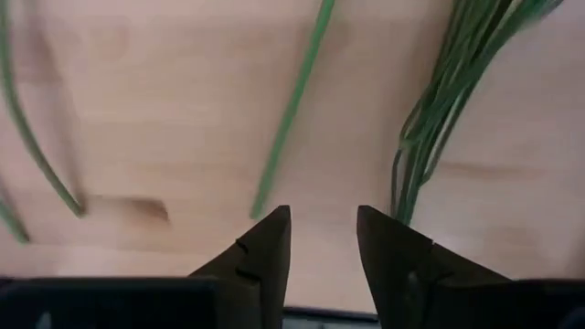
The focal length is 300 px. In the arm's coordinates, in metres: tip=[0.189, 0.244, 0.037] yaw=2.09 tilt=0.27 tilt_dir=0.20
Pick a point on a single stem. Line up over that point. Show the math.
Single stem: pixel (292, 110)
Where the gripper would land: (323, 154)
Gap right in the image ≈ -0.015 m
Gap up in the image ≈ 0.021 m
Image right, in the arm's axes = (cos(yaw), sin(yaw)) = (cos(2.09), sin(2.09)) = (-0.496, 0.868)
Image up, in the arm's axes = (-sin(yaw), cos(yaw)) = (-0.868, -0.496)
Move = gap right × image right + gap up × image up = -0.015 × (-0.496, 0.868) + 0.021 × (-0.868, -0.496) = (-0.011, -0.023) m
New position = tip + move = (0.189, 0.244) + (-0.011, -0.023) = (0.178, 0.221) m
Distance to move = √((-0.011)² + (-0.023)²) = 0.025 m
Lined up before the move (within 0.02 m)? 0.025 ≥ 0.02, so no
